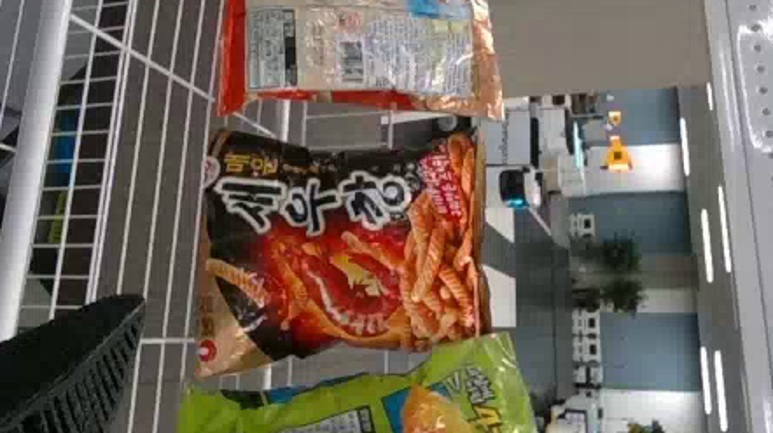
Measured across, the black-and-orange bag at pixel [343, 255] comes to 0.132 metres.
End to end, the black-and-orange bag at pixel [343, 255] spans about 0.189 metres.
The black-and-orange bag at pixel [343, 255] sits 0.454 metres from the camera.
